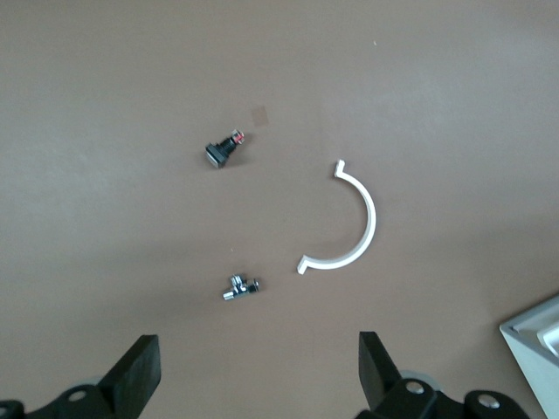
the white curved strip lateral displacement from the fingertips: 2.0 inches to the right
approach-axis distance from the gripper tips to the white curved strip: 15.3 inches
